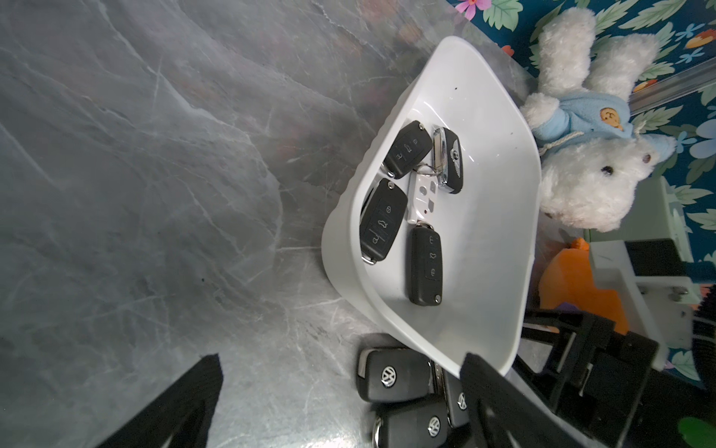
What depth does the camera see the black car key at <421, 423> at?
190 mm.
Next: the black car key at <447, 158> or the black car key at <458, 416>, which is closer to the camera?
The black car key at <458, 416>.
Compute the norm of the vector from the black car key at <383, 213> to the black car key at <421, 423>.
153 mm.
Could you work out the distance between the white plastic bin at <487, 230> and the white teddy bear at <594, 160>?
221 mm.
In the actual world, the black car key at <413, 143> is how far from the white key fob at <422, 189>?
41 mm.
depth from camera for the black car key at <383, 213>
197 mm.
